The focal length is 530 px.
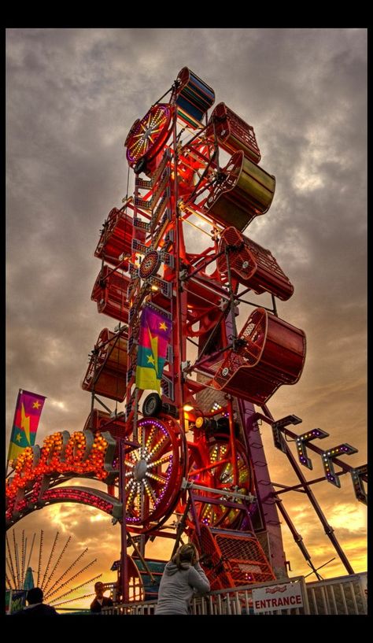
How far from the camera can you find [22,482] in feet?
65.3

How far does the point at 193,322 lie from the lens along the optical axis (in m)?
26.1

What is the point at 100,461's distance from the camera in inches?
712

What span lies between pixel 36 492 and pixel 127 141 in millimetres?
22238

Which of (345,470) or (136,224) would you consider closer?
(345,470)

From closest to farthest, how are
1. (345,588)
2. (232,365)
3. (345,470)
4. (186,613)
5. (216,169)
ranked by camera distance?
(186,613)
(345,588)
(345,470)
(232,365)
(216,169)

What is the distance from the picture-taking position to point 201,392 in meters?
25.2

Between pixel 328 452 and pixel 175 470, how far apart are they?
5201mm

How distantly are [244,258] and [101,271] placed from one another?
39.9 feet

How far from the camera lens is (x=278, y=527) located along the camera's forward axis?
19.4 metres

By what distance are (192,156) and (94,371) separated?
42.0 ft

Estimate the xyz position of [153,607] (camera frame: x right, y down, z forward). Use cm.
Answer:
(-69, 606, 1133)

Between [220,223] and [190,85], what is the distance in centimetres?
976

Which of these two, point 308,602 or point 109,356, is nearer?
point 308,602

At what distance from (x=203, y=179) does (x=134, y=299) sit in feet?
21.9

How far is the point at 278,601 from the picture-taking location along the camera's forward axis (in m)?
8.66

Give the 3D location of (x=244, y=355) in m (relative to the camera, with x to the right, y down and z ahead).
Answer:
(2.12, 1.24, 19.55)

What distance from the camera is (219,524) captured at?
1995 centimetres

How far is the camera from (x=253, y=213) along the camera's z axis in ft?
83.0

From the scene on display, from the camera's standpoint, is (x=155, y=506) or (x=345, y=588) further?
(x=155, y=506)

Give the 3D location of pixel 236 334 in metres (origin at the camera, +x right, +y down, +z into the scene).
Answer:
(1.98, 0.53, 21.16)

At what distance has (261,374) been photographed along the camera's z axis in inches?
762

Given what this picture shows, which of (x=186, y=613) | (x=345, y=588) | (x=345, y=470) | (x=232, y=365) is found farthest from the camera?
(x=232, y=365)
